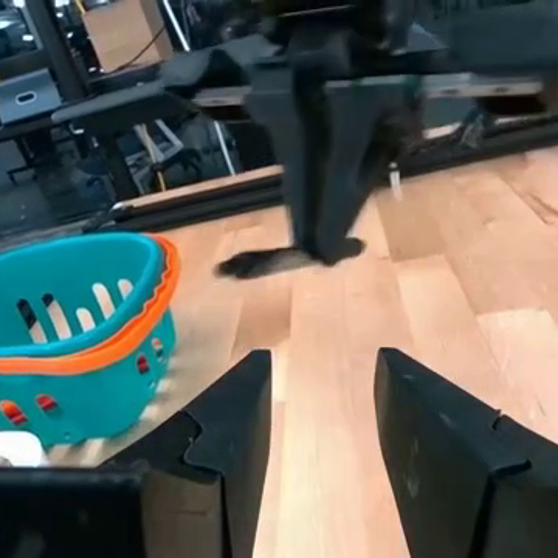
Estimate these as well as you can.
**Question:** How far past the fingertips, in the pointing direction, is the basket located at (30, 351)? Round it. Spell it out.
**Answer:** sixteen centimetres

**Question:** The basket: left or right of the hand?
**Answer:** left

